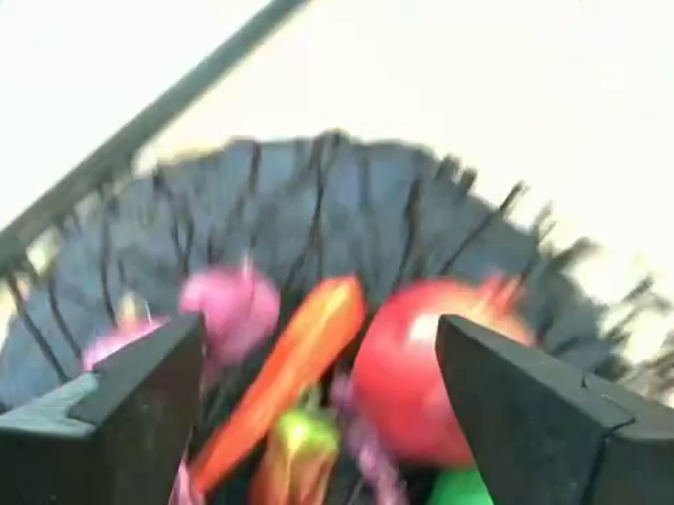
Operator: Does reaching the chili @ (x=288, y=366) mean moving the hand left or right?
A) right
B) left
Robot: B
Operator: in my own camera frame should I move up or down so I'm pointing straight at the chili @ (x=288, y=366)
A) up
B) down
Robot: B
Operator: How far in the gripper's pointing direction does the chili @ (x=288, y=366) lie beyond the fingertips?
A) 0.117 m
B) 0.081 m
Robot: B
